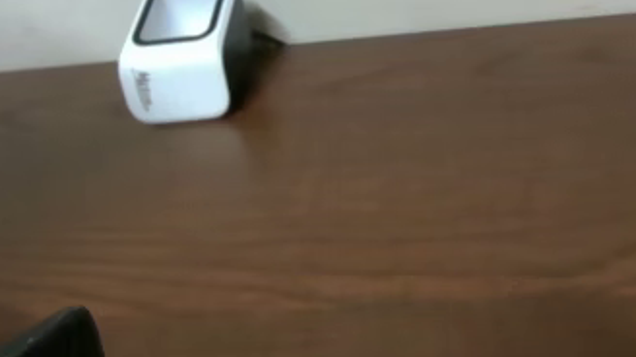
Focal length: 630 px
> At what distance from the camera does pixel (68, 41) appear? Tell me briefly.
The range from the camera to pixel (68, 41) is 66.5 cm.
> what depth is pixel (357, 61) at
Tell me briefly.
The picture puts pixel (357, 61) at a depth of 55.6 cm.
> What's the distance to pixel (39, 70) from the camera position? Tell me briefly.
Pixel (39, 70) sits 68.7 cm from the camera.
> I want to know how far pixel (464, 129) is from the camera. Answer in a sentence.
From the look of it, pixel (464, 129) is 43.5 cm from the camera.
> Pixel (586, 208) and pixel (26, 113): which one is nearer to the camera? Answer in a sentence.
Pixel (586, 208) and pixel (26, 113) differ in depth, and the closer of them is pixel (586, 208).
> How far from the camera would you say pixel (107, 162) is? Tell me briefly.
The camera sees pixel (107, 162) at a depth of 50.3 cm.
